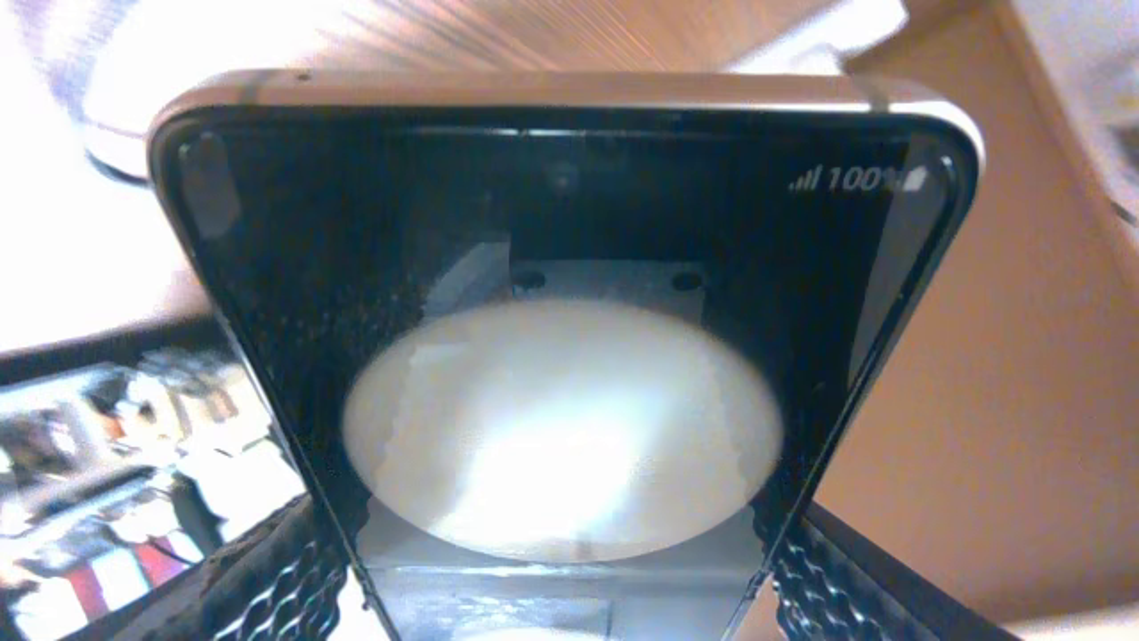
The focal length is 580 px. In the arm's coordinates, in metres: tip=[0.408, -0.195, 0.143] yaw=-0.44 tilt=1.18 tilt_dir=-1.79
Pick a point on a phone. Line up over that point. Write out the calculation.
Phone: at (566, 276)
Going straight down, the gripper lands at: (564, 525)
Error right in the image ≈ 0.020 m
Error up in the image ≈ 0.031 m
Image right, in the arm's axes = (cos(yaw), sin(yaw)) = (cos(-0.44), sin(-0.44)) = (0.905, -0.426)
Image up, in the arm's axes = (-sin(yaw), cos(yaw)) = (0.426, 0.905)
Move = error right * image right + error up * image up = 0.020 * (0.905, -0.426) + 0.031 * (0.426, 0.905) = (0.031, 0.020) m
Target = tip + move = (0.408, -0.195) + (0.031, 0.020) = (0.439, -0.175) m
Length of the move = sqrt(0.031^2 + 0.020^2) = 0.037 m
Already lined up (within 0.02 m)? 0.037 >= 0.02, so no
